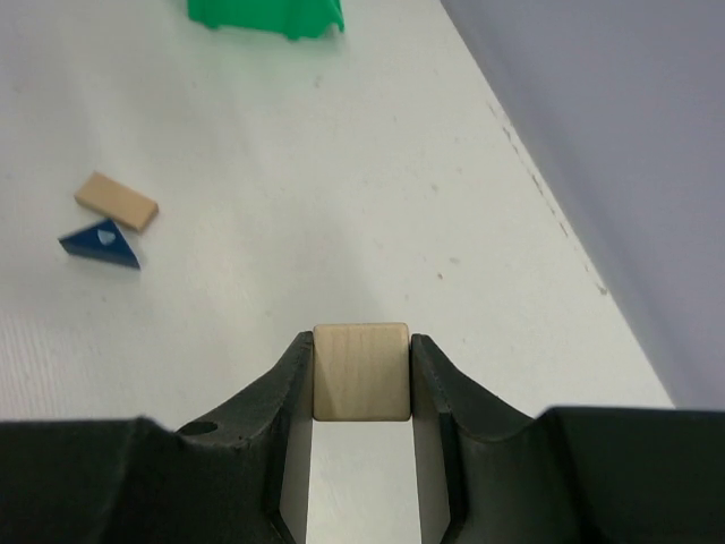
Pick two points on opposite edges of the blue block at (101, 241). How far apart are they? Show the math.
Real size ~ 3.4 cm
Opposite edges: (98, 260), (106, 220)
Size in pixels = sqrt((106 - 98)**2 + (260 - 220)**2) = 41 px
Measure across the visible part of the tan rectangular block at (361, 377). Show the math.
Real size ~ 2.9 cm
Opposite edges: (360, 324), (362, 421)
Size in pixels = sqrt((362 - 360)**2 + (421 - 324)**2) = 97 px
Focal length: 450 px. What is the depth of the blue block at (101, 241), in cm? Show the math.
Distance from the camera = focal length * real size / size in pixels = 450 * 3.4 / 41 = 37.3 cm
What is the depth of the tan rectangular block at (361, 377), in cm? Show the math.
Distance from the camera = focal length * real size / size in pixels = 450 * 2.9 / 97 = 13.5 cm
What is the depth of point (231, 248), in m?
0.41
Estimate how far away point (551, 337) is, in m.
0.49
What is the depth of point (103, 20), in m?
0.46
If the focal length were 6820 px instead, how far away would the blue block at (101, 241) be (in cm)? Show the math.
Distance from the camera = focal length * real size / size in pixels = 6820 * 3.4 / 41 = 565.6 cm
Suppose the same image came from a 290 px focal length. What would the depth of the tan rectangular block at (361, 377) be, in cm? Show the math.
Distance from the camera = focal length * real size / size in pixels = 290 * 2.9 / 97 = 8.7 cm
